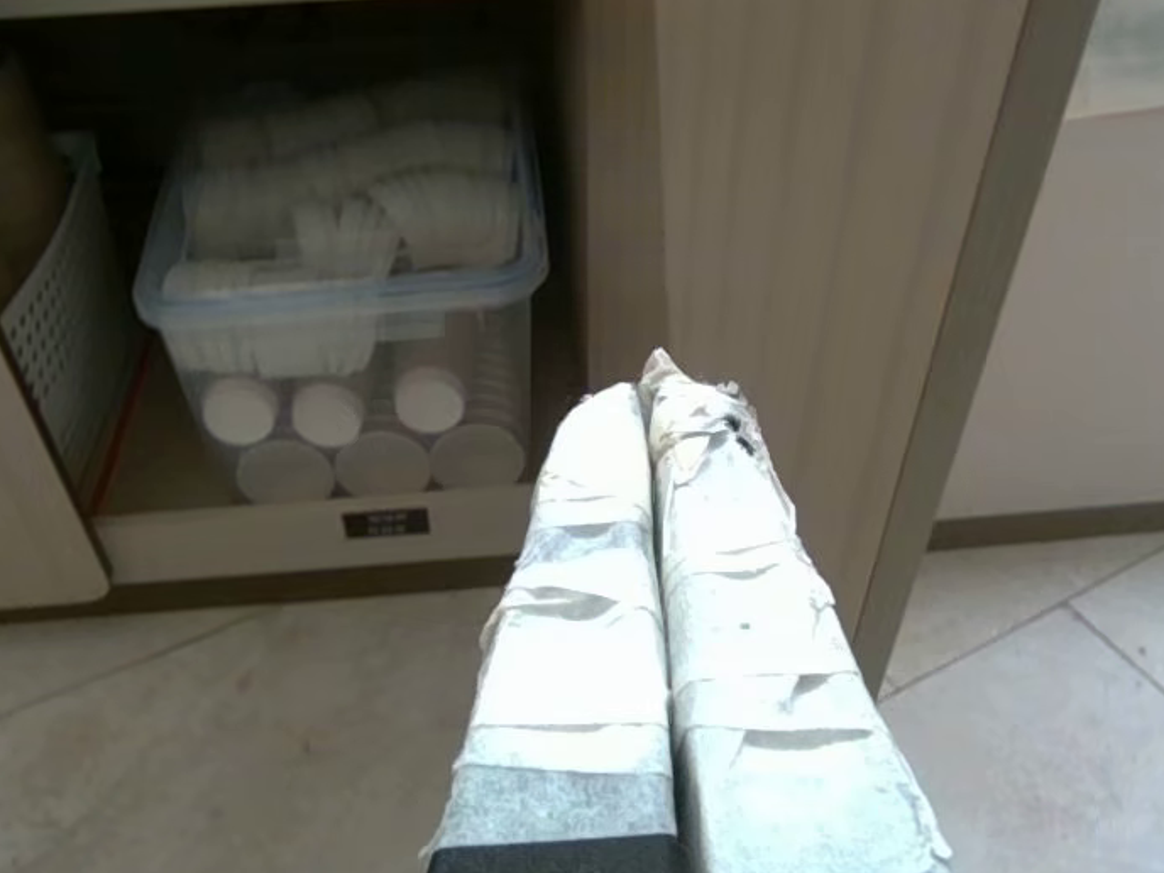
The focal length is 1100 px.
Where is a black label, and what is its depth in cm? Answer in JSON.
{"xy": [376, 523], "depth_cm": 89.3}
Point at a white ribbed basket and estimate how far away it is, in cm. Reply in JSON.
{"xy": [68, 317], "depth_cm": 91.2}
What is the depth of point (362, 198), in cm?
86.9
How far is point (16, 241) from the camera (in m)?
0.906
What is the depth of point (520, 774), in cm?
7.9
